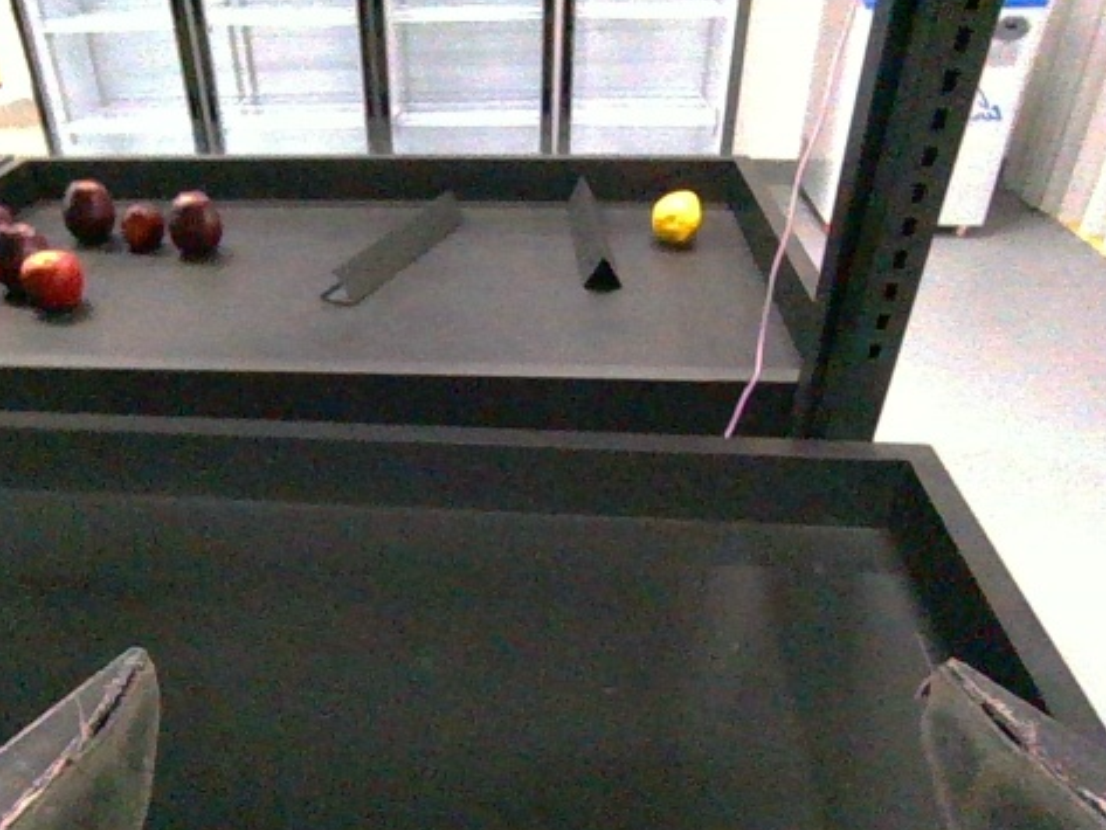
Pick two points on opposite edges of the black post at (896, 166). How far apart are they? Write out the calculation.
Real size ≈ 7.3 cm
Edges: (846, 151), (947, 182)
Apparent size = √((947 − 846)² + (182 − 151)²) = 106 px
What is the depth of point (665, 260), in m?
1.298
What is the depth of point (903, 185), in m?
0.662
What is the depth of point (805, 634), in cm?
68.0
